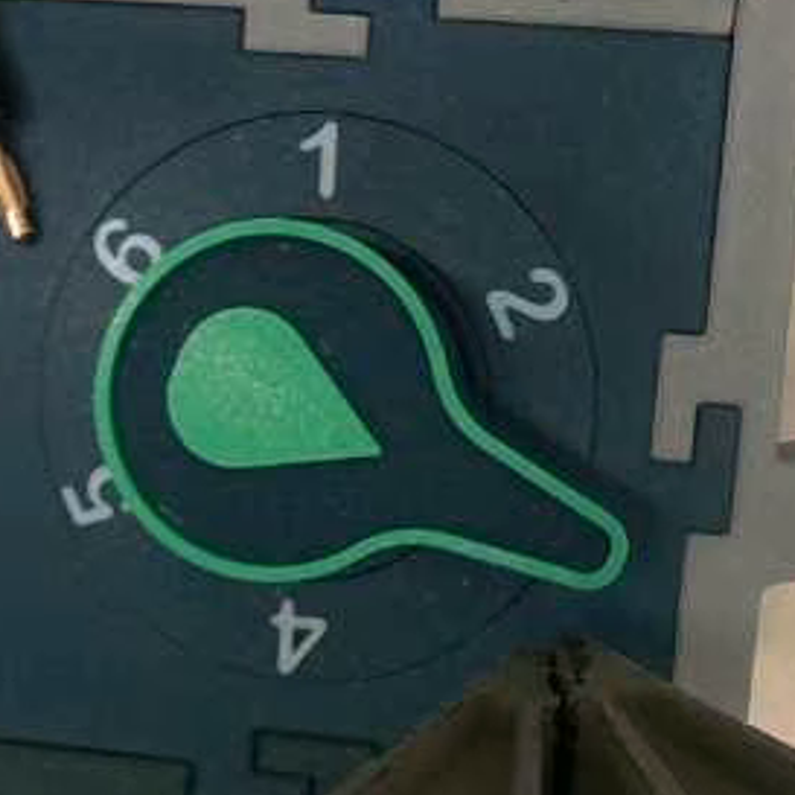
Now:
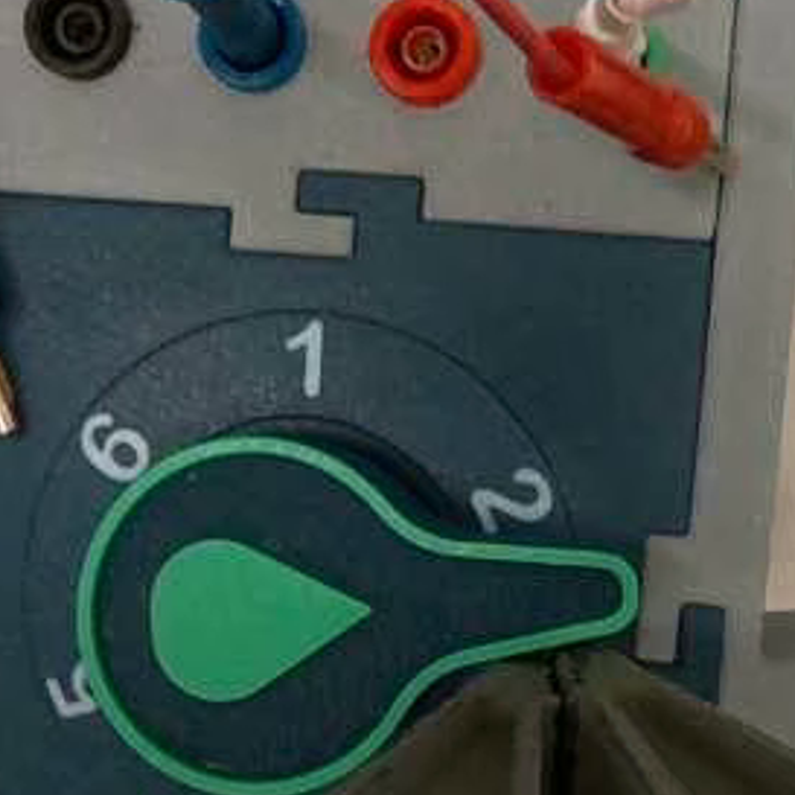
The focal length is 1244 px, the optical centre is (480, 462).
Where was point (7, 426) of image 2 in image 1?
[21, 232]
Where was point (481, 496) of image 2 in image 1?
[497, 297]
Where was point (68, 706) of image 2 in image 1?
[83, 513]
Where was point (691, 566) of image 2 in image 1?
[707, 366]
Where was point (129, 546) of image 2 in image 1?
[148, 330]
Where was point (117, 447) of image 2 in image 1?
[131, 251]
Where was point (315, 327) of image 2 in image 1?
[330, 128]
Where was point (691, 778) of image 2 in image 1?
on the gripper
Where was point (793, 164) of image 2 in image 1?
out of view
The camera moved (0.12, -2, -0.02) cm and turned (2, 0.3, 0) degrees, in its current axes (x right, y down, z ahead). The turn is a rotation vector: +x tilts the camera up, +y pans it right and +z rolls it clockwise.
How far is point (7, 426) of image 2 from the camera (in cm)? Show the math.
Same point in image 1: (21, 232)
Lens distortion: small
With the camera's turn undone = (21, 232) rotated by (-2, -0.3, 0) degrees = (16, 276)
Parallax in y = 276 - 426 = -150 px
Pixels from centre = 276 - 462 = -186 px
Depth = (focal length * move down - pixels from centre * move ahead) / parallax = (1244 * (-2) - (-186) * (-0.02)) / (-150) = (-2488 - 3.72) / (-150) = -2491.72 / (-150) = 16.6 cm
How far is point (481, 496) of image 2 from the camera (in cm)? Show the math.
Same point in image 1: (497, 297)
Lens distortion: small
With the camera's turn undone = (497, 297) rotated by (-2, -0.3, 0) degrees = (490, 341)
Parallax in y = 341 - 496 = -155 px
Pixels from centre = 341 - 462 = -121 px
Depth = (focal length * move down - pixels from centre * move ahead) / parallax = (1244 * (-2) - (-121) * (-0.02)) / (-155) = (-2488 - 2.42) / (-155) = -2490.42 / (-155) = 16.1 cm
